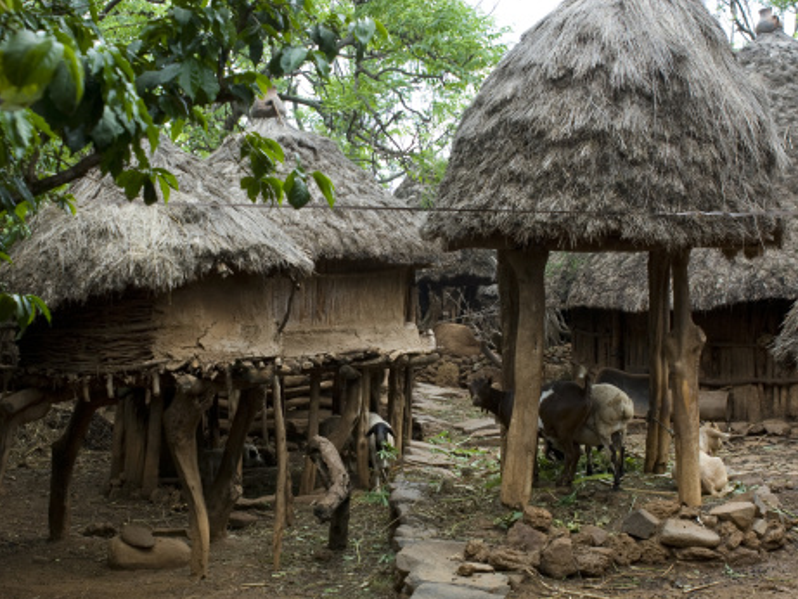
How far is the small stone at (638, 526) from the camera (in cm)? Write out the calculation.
Edge pixels: (621, 524), (660, 524)
Physical size ≈ 29.0 cm
Apparent size = 660 - 621 = 39 px
Focal length ≈ 990 px
Depth = focal length × physical size / apparent size = 990 × 29.0 / 39 = 736.2 cm
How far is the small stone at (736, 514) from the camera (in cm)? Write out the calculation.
Edge pixels: (708, 512), (757, 512)
Physical size ≈ 36.8 cm
Apparent size = 757 - 708 = 49 px
Depth = focal length × physical size / apparent size = 990 × 36.8 / 49 = 743.5 cm
